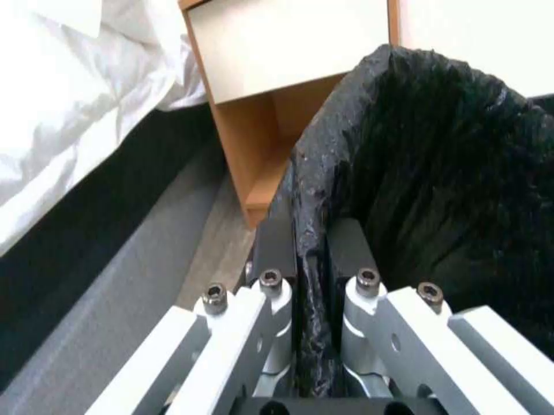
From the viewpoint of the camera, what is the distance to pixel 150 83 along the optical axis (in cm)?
48.3

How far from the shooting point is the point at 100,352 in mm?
472

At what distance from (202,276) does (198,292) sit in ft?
0.139

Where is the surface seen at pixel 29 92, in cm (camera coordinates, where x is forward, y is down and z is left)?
(33.7, -10.6, 29.9)

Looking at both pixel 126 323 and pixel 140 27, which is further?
pixel 126 323

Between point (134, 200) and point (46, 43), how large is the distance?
0.246 metres

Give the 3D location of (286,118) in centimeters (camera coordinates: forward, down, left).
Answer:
(93.5, -22.7, -2.4)

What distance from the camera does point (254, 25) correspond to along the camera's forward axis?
51.9 cm

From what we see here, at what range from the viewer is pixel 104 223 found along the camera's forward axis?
1.600 feet

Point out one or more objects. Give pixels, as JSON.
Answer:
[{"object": "liner", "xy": [450, 173]}]

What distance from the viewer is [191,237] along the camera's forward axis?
0.757m

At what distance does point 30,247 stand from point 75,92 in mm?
168

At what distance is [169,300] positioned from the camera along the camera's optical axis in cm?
64.7

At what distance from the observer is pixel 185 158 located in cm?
70.9

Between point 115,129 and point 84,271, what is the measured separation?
0.593 feet

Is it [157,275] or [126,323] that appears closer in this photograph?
[126,323]

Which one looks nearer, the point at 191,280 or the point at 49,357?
the point at 49,357

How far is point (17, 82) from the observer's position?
328 mm
